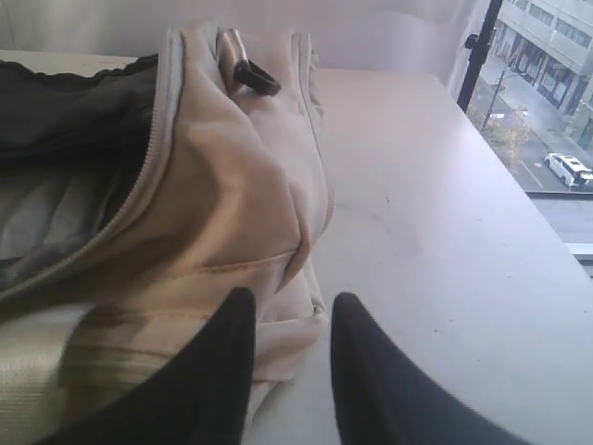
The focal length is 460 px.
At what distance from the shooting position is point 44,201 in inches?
11.82

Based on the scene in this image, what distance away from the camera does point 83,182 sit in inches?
12.64

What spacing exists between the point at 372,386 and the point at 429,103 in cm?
53.4

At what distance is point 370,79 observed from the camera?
0.628 metres

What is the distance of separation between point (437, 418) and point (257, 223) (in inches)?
4.42

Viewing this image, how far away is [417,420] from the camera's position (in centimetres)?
6.6

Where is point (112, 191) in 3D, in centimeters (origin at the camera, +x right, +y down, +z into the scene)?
(-13.0, -0.7, 32.5)

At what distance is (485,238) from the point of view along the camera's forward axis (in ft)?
1.147

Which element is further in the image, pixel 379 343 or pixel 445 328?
pixel 445 328

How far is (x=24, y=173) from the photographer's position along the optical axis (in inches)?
12.39

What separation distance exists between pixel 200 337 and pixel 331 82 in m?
0.559

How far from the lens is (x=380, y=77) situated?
2.088 feet

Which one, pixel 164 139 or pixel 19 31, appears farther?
pixel 19 31

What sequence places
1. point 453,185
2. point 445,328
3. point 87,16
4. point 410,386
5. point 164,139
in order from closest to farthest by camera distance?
point 410,386 → point 164,139 → point 445,328 → point 453,185 → point 87,16

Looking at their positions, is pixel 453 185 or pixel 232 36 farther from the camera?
pixel 453 185

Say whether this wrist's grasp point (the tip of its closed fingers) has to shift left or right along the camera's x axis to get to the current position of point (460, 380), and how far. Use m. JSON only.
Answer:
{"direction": "right", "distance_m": 0.087}

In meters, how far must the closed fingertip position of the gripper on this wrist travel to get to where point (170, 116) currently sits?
0.101

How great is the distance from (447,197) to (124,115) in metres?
0.266

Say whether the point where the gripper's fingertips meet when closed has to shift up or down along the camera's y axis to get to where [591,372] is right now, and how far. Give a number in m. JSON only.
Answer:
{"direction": "down", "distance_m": 0.060}

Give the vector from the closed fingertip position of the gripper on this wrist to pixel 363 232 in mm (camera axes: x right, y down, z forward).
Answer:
(53, -8, 233)

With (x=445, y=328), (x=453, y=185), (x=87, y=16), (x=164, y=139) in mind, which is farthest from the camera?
(x=87, y=16)

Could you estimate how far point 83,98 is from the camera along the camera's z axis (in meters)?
0.309

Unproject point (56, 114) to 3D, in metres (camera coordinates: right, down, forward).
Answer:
(-0.161, -0.059, 0.311)

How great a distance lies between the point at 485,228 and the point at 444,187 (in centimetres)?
6.1

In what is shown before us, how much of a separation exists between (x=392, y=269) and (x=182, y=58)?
0.197 metres

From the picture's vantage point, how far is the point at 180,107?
0.612ft

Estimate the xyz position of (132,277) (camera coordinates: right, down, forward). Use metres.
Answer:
(-0.069, 0.032, 0.195)
